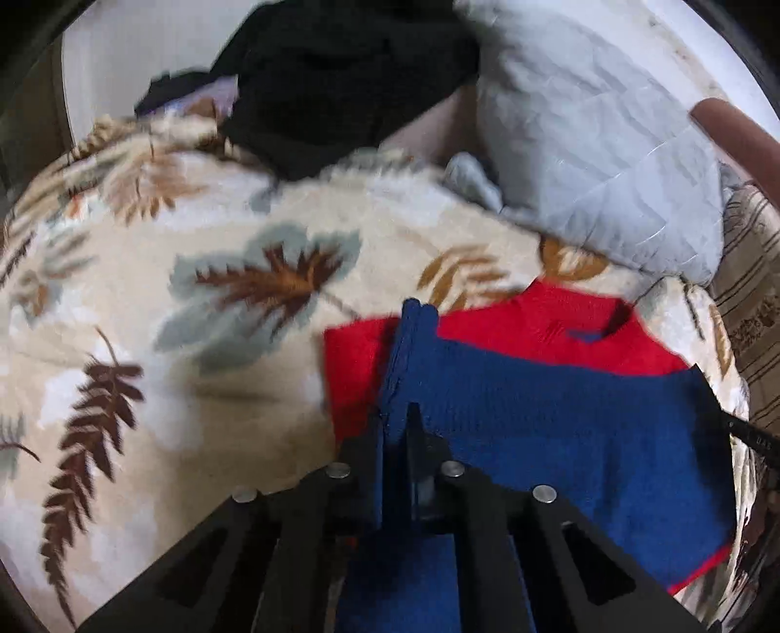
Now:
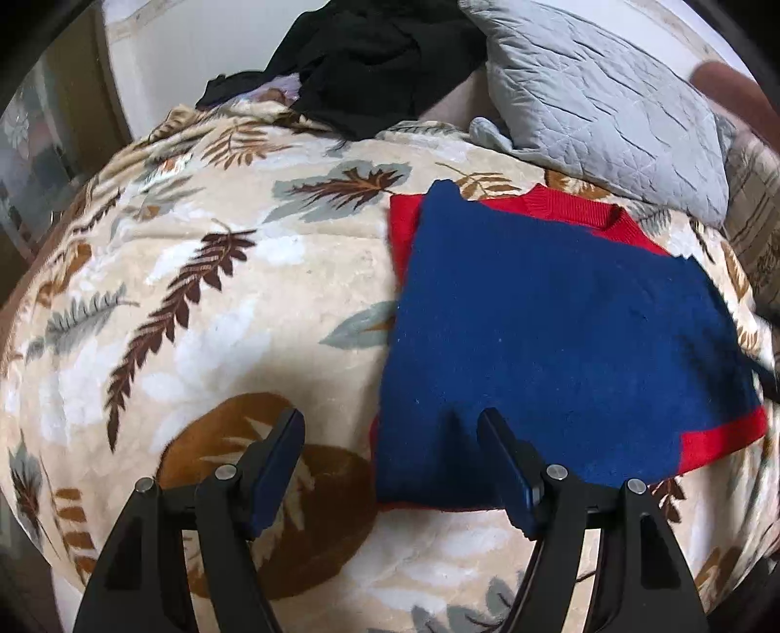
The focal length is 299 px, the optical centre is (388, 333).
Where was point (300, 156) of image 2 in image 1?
[215, 208]
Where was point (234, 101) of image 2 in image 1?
[161, 112]
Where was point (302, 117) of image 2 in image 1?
[228, 144]
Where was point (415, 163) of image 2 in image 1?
[368, 232]
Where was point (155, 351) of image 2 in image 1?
[70, 543]
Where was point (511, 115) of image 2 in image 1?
[505, 159]
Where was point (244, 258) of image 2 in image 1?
[131, 424]
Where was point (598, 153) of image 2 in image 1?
[608, 221]
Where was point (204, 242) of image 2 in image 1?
[86, 376]
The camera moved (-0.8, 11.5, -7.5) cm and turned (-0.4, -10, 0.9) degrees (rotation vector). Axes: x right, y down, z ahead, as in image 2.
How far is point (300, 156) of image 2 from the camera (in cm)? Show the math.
Match in image 1: (215, 208)
Lens distortion: too large to triangulate
Depth ≈ 33.1 cm
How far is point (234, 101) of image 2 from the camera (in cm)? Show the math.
Match in image 1: (161, 112)
Lens distortion: too large to triangulate
Depth ≈ 39.3 cm
